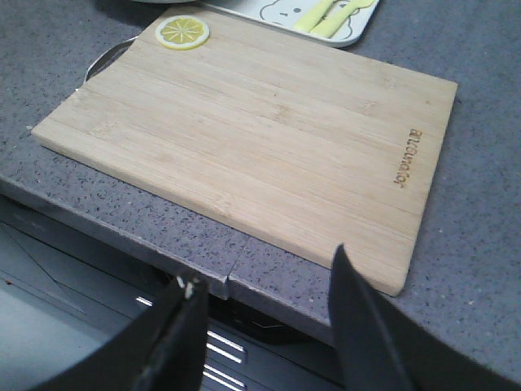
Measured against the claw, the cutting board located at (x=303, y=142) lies right.
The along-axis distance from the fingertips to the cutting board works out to 241 millimetres.
